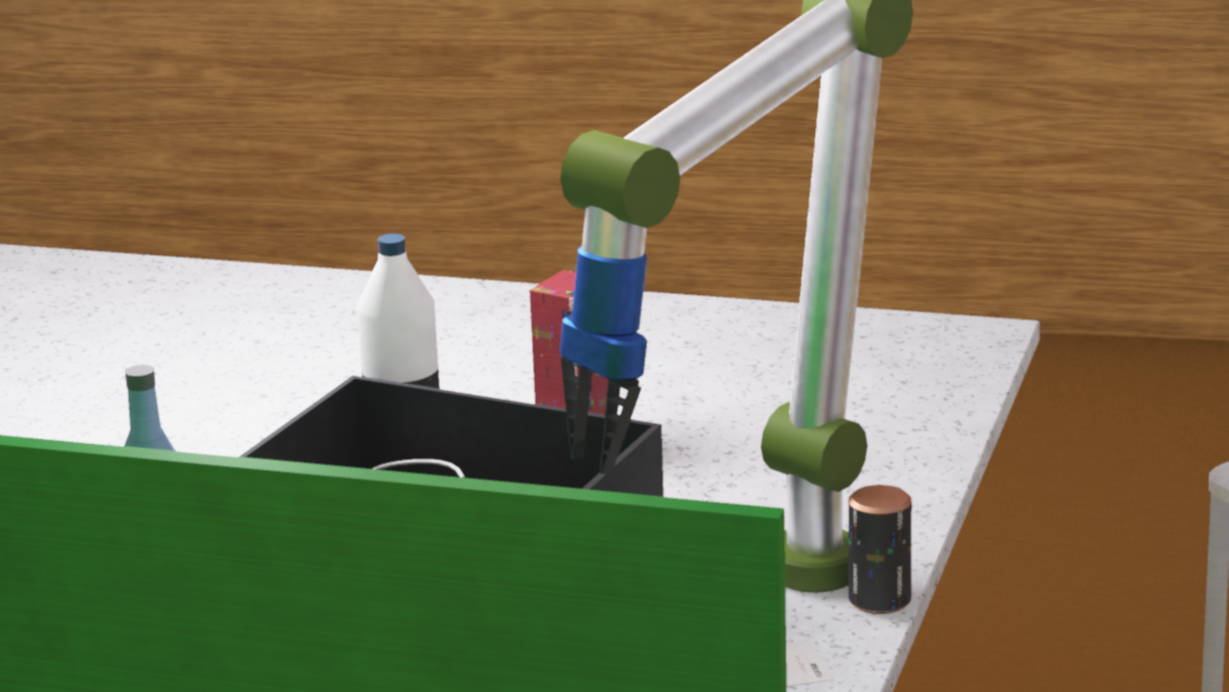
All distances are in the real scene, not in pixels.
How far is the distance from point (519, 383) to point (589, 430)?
534 millimetres

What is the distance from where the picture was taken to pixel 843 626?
3000 mm

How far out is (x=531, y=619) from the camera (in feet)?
7.90

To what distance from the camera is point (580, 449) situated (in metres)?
2.82

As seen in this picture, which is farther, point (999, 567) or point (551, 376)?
point (999, 567)

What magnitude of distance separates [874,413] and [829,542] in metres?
0.46

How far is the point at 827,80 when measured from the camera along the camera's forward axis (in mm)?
2941

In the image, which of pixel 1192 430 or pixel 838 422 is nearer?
pixel 838 422

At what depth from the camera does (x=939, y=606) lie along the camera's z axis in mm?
4580

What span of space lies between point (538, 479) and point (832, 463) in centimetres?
34.3

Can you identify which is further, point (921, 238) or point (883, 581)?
point (921, 238)

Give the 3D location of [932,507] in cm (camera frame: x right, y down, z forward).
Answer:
(35.8, 18.2, 325.7)

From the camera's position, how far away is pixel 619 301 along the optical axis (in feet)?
8.96

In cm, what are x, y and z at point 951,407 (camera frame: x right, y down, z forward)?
(40.9, 7.5, 351.7)

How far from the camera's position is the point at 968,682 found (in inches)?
171.18

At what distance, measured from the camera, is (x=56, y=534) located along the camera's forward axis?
2514 millimetres

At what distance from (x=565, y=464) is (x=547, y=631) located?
0.74 meters
